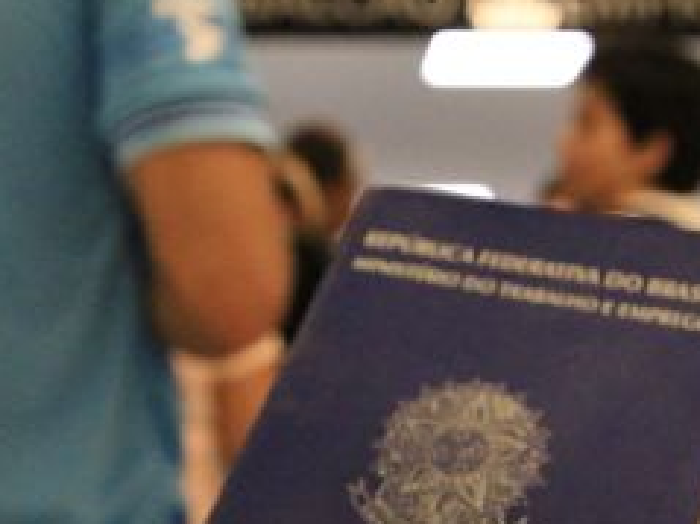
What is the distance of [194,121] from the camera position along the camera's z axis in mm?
879

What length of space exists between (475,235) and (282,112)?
737cm

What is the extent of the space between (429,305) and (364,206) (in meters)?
0.04

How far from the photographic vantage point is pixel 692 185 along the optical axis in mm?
2295

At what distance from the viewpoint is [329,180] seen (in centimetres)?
273

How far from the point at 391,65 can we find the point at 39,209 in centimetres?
602

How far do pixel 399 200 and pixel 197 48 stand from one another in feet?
1.48

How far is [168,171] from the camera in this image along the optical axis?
0.88m

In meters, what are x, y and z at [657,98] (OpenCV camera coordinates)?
(0.42, -0.22, 2.25)

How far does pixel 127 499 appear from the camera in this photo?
0.91 m

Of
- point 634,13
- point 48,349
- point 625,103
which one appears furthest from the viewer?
point 634,13

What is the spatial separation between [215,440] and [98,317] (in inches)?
31.5

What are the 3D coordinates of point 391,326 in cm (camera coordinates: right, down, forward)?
(1, 2, 43)

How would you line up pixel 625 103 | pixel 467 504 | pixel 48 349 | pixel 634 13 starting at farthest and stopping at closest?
pixel 634 13 > pixel 625 103 > pixel 48 349 > pixel 467 504

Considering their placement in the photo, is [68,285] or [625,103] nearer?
[68,285]

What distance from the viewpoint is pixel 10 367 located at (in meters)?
0.90

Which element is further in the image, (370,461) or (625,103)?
(625,103)

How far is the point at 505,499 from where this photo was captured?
399 mm

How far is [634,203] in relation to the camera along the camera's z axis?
213 cm

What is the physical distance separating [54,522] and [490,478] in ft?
1.71

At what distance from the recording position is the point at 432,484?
0.41 metres

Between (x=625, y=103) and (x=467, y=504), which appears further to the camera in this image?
(x=625, y=103)

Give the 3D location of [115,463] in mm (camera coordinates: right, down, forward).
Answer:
(-123, 107, 910)
